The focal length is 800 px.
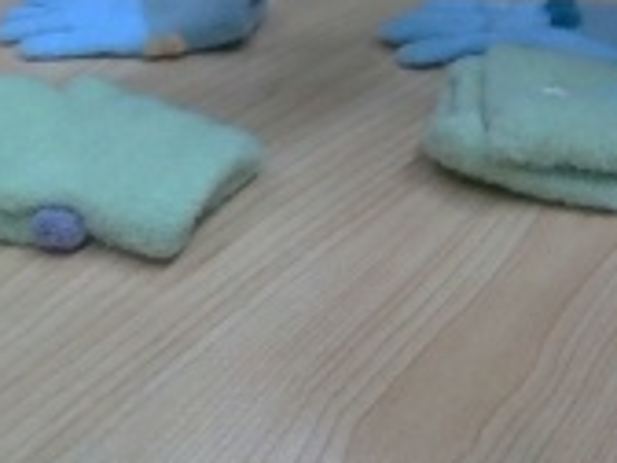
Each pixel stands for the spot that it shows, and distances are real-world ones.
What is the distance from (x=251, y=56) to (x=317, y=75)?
0.118 ft

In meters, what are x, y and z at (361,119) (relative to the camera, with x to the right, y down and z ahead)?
(0.019, -0.041, 0.295)

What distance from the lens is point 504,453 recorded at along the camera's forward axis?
0.169 meters

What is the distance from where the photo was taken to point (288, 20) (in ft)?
1.253

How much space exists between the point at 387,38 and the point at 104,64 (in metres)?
0.123

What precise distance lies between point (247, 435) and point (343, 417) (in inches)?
0.83

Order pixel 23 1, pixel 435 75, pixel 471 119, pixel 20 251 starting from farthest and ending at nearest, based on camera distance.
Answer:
pixel 23 1, pixel 435 75, pixel 471 119, pixel 20 251

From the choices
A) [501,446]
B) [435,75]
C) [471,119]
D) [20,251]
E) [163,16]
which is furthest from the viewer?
[163,16]

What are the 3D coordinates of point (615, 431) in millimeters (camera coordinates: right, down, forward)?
(63, 41, 175)

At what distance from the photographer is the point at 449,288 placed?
0.213 m

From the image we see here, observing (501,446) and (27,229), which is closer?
(501,446)

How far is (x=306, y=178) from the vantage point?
0.260 m

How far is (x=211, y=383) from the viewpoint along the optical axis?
18.3 cm

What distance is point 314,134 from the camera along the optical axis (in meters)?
0.284

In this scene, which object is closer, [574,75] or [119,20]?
[574,75]

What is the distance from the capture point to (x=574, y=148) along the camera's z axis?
237 mm

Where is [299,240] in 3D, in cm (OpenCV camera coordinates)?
(-0.3, 0.2, 23.0)

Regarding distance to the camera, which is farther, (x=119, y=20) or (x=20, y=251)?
(x=119, y=20)

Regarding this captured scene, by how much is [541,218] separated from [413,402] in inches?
3.39

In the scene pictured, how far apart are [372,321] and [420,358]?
1.7 centimetres

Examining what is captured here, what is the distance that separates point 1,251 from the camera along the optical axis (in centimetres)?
22.4

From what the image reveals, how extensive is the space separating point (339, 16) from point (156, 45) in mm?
97

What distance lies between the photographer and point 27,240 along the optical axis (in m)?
0.225
